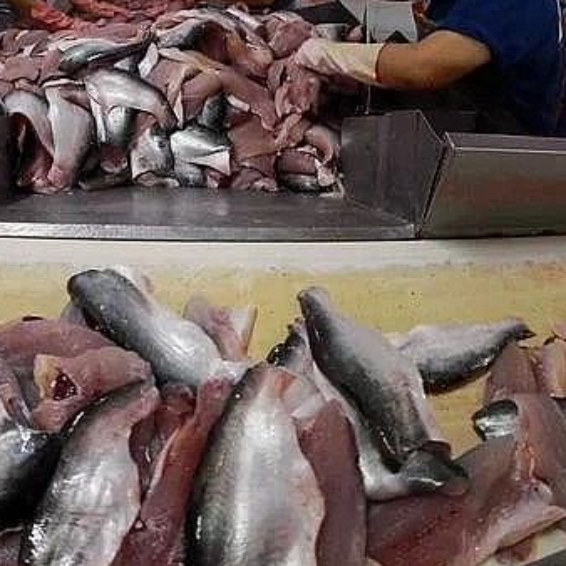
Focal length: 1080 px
How far is the white glove at x=340, y=59 from me, looking through this camera (m)?

2.61

